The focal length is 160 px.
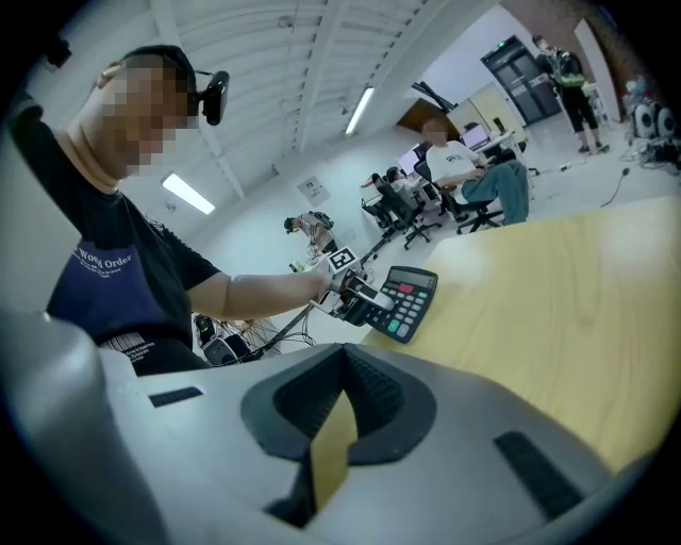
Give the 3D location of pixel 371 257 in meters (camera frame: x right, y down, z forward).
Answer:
(0.691, -0.315, 3.455)

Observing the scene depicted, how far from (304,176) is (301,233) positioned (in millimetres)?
1249

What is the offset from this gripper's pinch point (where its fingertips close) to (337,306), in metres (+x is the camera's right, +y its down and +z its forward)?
(0.002, 0.022, 0.238)

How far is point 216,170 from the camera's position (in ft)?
5.90

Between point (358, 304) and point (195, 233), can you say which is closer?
point (358, 304)

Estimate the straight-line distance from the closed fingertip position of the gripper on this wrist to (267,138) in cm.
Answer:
306.2

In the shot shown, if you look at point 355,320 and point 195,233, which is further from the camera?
point 195,233

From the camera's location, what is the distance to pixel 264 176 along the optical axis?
2860 millimetres

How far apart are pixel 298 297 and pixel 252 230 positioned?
309.7cm

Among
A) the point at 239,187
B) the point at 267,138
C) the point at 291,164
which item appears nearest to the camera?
the point at 267,138

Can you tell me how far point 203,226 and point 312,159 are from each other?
8.694 feet

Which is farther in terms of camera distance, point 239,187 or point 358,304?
point 239,187

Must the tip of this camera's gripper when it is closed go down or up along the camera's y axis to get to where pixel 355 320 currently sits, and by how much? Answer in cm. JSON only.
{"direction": "down", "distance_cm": 6.0}

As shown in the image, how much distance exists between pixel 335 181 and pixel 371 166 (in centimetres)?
106.2

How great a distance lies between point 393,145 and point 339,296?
16.423 feet

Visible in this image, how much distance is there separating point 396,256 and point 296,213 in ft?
6.97

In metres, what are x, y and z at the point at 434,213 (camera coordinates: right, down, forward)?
(1.830, -1.126, 2.766)

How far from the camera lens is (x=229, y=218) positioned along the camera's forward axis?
106.69 inches

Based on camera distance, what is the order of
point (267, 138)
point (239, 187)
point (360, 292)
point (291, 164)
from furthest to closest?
point (291, 164), point (239, 187), point (267, 138), point (360, 292)

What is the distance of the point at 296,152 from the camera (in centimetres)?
294.0

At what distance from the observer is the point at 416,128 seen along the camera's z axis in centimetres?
358.6

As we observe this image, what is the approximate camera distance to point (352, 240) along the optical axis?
3.51 metres

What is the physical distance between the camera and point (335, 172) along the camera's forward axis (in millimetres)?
3273

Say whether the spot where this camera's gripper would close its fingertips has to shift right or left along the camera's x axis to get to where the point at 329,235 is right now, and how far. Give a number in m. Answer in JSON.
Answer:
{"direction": "left", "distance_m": 0.178}

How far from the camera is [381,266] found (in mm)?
2842

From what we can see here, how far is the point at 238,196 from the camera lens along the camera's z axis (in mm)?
2690

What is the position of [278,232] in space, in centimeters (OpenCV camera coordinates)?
(-122.3, -77.2, 303.6)
